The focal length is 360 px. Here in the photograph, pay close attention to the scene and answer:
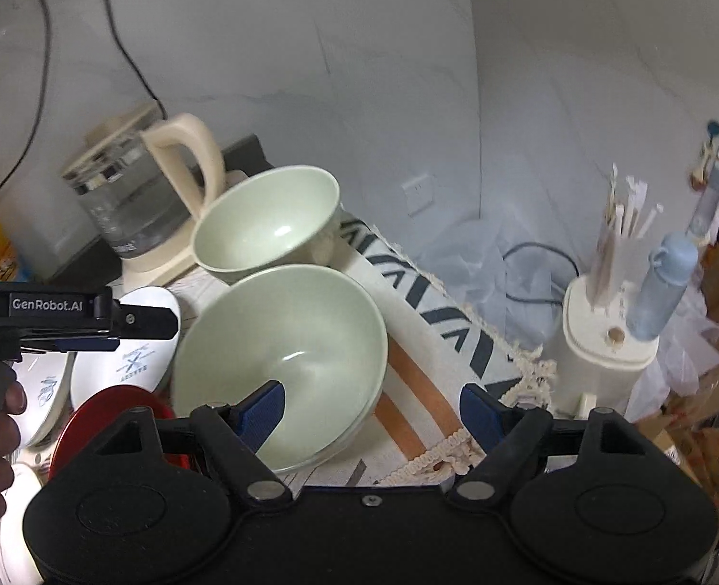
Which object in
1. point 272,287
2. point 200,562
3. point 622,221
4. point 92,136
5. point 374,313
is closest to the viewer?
point 200,562

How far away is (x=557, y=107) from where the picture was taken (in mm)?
610

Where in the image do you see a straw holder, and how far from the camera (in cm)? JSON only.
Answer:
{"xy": [611, 321], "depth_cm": 52.0}

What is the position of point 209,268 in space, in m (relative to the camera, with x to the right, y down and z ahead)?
(-0.130, -0.021, 0.289)

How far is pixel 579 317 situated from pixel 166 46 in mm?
814

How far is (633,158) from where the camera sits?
514mm

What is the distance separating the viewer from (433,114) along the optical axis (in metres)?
0.75

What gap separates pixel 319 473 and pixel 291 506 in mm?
209

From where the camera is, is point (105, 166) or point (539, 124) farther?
point (539, 124)

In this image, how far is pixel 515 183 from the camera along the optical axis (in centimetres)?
87.2

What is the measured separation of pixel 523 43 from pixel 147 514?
0.87 m

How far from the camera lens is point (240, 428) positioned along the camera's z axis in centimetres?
10.0

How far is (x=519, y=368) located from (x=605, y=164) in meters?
0.61

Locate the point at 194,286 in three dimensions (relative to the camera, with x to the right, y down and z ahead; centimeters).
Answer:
(-19.7, -0.8, 39.5)

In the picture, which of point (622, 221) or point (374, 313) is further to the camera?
point (622, 221)

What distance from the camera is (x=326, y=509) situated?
5.2 centimetres

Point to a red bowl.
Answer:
(108, 417)

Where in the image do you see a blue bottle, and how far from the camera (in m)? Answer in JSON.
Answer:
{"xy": [664, 283], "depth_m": 0.381}

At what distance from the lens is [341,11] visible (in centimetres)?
49.0

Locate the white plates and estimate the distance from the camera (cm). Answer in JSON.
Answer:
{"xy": [137, 360], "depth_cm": 33.9}

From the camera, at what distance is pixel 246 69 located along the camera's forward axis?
481 mm
